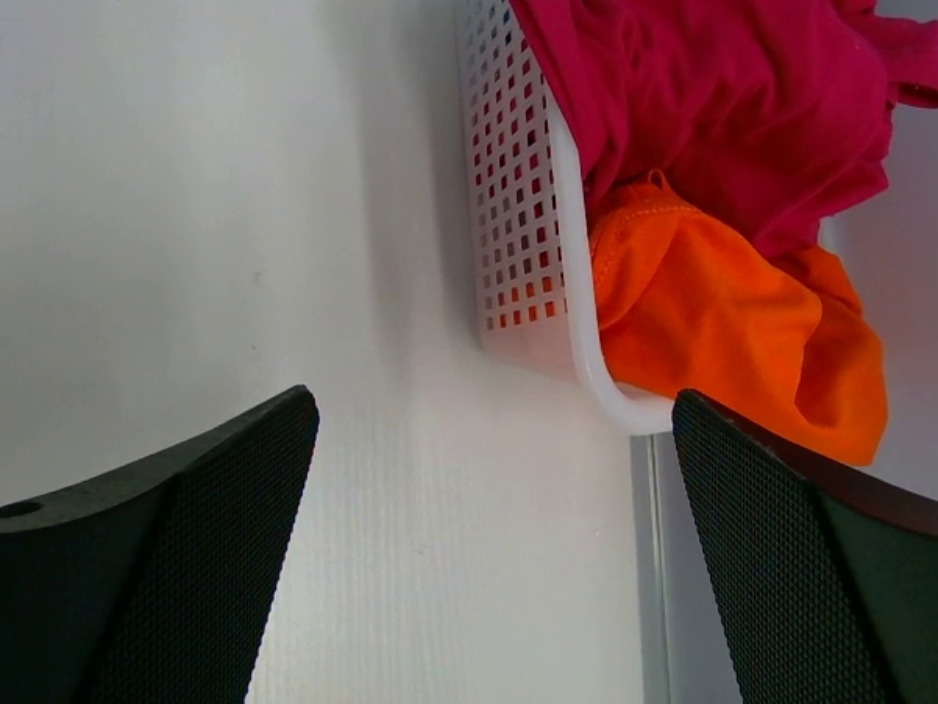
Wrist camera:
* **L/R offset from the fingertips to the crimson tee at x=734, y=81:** Right 10 cm.
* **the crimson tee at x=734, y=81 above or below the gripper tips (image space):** Above.
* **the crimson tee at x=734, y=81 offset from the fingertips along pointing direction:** 15 cm.
